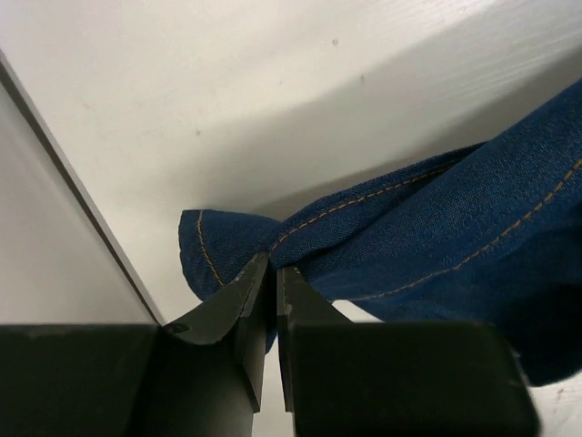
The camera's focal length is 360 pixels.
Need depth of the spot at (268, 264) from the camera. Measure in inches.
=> The spot at (268, 264) sits about 5.4 in away.
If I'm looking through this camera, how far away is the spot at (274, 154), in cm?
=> 22.5 cm or so.
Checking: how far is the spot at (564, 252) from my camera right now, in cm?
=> About 19.3 cm.
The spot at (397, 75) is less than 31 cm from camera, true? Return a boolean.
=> true
